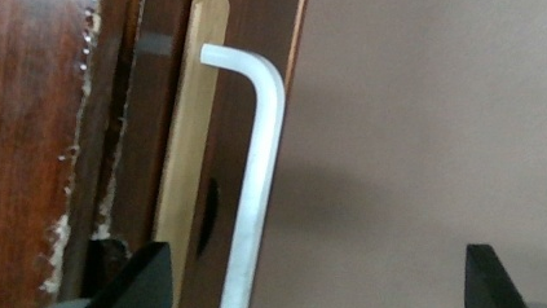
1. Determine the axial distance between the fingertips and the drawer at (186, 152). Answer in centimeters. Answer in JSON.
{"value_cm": 1.9}
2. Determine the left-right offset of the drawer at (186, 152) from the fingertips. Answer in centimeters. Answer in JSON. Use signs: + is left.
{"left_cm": 4.8}
